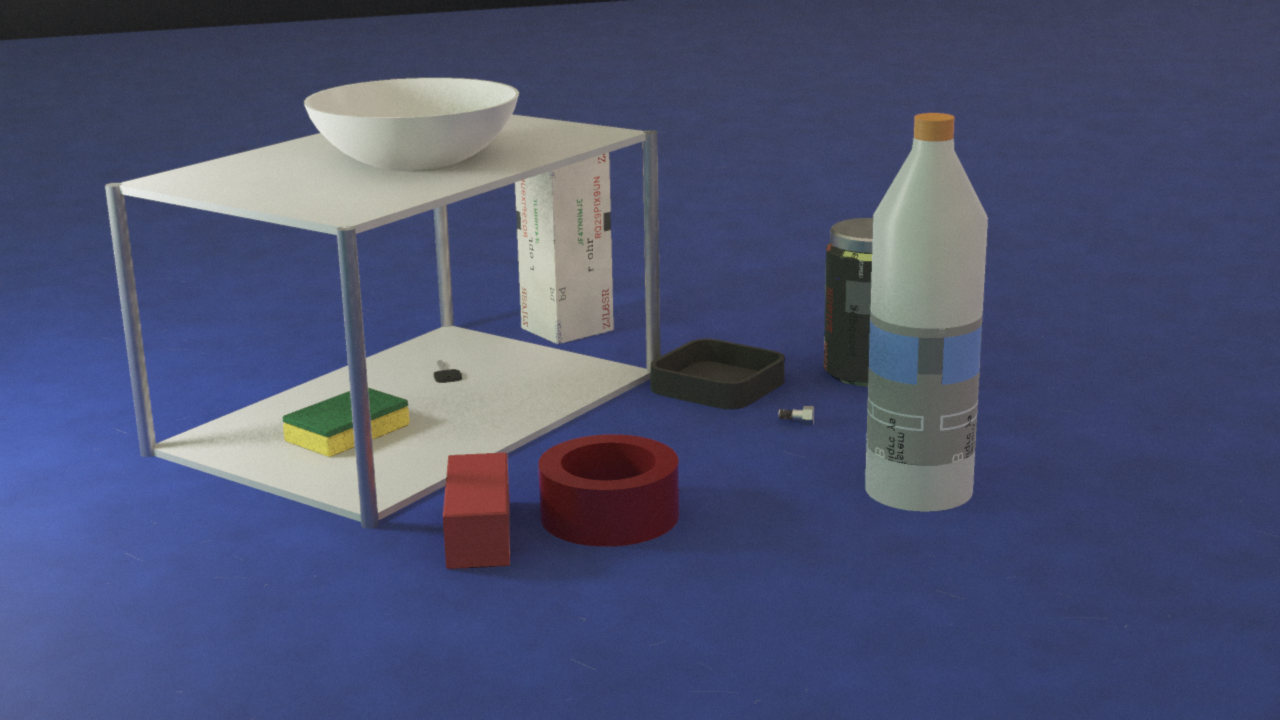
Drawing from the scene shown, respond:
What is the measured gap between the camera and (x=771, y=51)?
3481 mm

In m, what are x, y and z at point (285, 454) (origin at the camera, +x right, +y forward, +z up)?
(-0.310, 1.436, -0.083)

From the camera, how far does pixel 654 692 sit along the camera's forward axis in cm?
106.6

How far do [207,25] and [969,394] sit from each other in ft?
10.161

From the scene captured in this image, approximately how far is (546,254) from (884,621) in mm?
677

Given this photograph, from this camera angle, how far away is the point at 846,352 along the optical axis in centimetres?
157.7

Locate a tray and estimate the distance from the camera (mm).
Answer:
(717, 373), 1619 mm

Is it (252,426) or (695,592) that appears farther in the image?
(252,426)

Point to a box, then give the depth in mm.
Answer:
(566, 251), 1694 mm

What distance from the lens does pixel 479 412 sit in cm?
152.2

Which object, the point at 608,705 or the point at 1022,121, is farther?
the point at 1022,121

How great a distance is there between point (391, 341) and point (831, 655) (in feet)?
2.546

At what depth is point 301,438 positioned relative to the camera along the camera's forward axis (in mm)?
1444

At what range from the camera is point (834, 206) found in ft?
7.349

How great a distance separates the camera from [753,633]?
1.137m

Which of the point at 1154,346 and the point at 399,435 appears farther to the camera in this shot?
the point at 1154,346

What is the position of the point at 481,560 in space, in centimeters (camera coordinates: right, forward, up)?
(-11.9, 123.5, -15.1)

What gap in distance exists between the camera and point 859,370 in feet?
5.172

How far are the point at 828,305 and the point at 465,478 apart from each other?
462 millimetres
